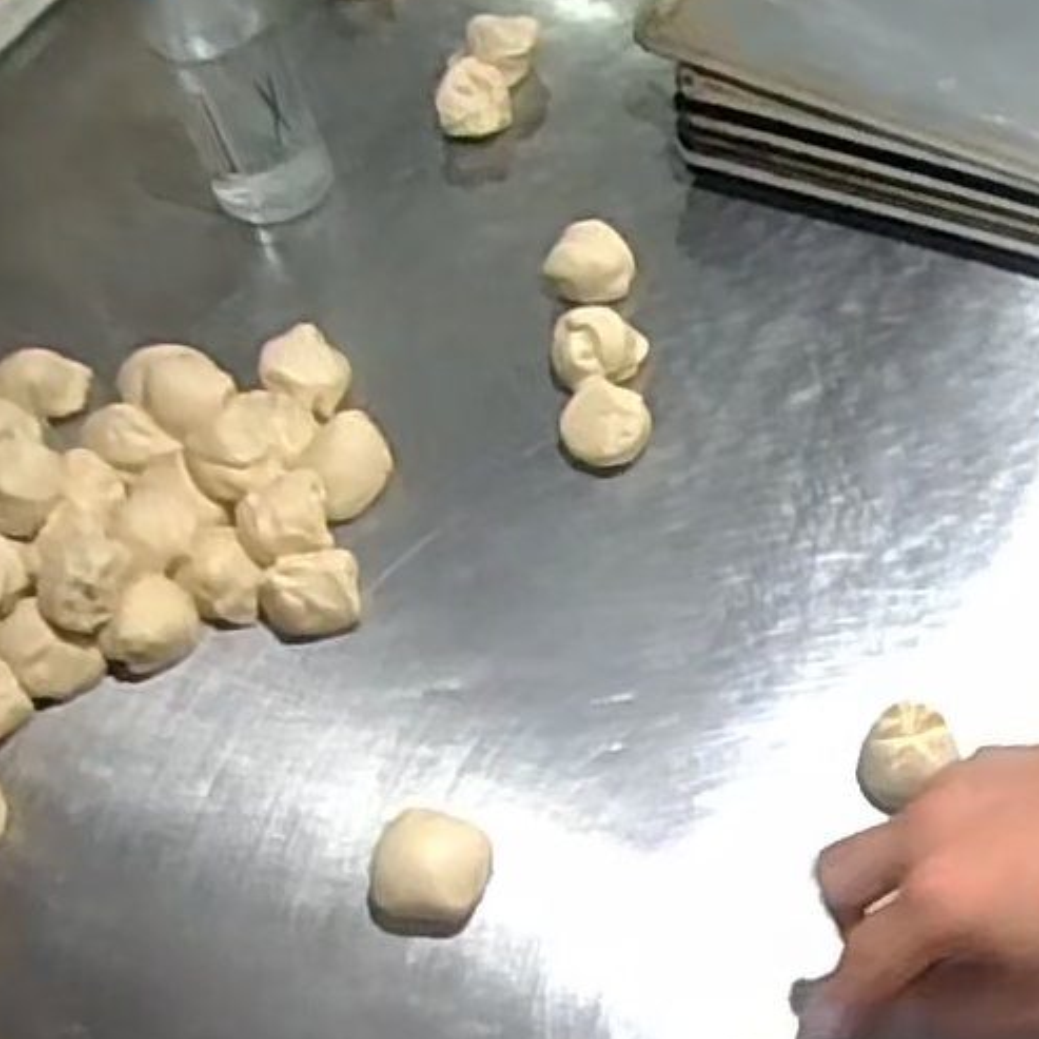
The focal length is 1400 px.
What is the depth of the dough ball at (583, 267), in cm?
76.3
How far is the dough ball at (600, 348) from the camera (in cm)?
72.3
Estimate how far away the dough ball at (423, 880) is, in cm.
57.5
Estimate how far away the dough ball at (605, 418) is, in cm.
69.4
